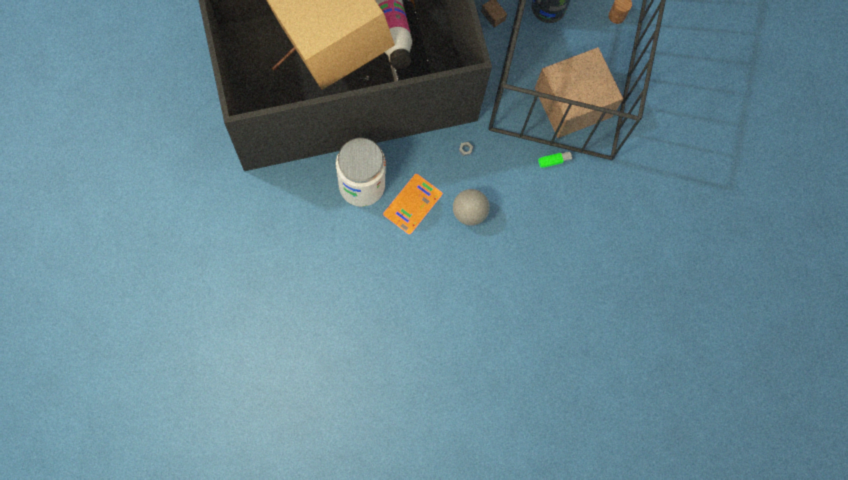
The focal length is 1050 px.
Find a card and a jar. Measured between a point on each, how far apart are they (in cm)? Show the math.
Card: at (412, 204), depth: about 164.9 cm
Jar: at (361, 171), depth: about 152.0 cm
Difference in the image plane: about 8.4 cm
Depth difference = 164.9 - 152.0 = 12.9 cm
Total distance = sqrt(difference in the image plane^2 + depth difference^2) = sqrt(8.4^2 + 12.9^2) = 15.4 cm
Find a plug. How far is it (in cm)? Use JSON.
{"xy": [554, 159], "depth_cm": 166.5}
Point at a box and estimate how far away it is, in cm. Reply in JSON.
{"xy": [581, 86], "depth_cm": 162.1}
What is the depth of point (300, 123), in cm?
150.8
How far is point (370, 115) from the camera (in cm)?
154.5
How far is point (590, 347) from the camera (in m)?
1.608
